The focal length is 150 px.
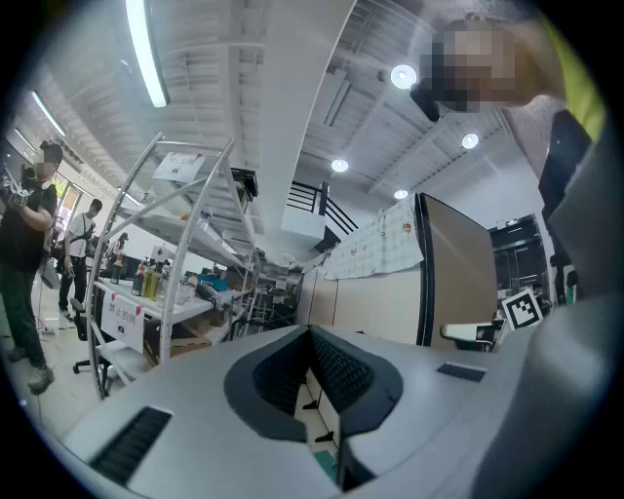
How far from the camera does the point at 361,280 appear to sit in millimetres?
1057

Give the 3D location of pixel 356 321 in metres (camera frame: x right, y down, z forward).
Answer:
(0.312, 0.516, 0.980)

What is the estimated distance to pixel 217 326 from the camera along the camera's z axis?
1611mm

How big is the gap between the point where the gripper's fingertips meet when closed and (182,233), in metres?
0.723

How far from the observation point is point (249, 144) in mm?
1691

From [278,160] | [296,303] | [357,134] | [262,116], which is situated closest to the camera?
[262,116]

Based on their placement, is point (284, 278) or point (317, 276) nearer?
point (317, 276)

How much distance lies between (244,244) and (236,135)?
5.650 ft

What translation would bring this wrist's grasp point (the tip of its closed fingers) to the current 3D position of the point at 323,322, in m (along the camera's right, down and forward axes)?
(0.106, 0.760, 1.441)

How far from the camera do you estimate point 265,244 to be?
408.6 centimetres

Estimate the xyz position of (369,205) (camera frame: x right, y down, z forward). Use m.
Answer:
(2.153, -1.724, 5.340)

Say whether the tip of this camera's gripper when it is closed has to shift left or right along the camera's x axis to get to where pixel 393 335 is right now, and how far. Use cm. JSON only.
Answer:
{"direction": "right", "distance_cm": 40.3}

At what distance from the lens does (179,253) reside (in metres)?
0.503

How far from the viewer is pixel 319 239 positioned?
11.808ft

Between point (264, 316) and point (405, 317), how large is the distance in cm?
361.7

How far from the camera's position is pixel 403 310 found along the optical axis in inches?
24.83

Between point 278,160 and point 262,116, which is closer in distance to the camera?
point 262,116

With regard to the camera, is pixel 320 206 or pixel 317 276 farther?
pixel 320 206

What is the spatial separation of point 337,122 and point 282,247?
12.898 ft

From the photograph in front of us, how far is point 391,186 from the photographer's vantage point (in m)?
4.944

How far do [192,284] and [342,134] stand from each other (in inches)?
194.46

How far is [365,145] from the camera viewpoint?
385.8 cm

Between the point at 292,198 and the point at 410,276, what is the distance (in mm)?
3631

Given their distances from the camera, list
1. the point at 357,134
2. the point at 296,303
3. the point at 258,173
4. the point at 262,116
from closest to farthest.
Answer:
1. the point at 262,116
2. the point at 258,173
3. the point at 296,303
4. the point at 357,134

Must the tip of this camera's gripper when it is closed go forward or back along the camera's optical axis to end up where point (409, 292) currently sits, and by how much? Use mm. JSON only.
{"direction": "forward", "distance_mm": 512}

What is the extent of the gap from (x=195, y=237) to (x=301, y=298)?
8.011ft

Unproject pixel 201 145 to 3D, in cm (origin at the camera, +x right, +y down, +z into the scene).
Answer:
(-66.1, -61.8, 63.8)
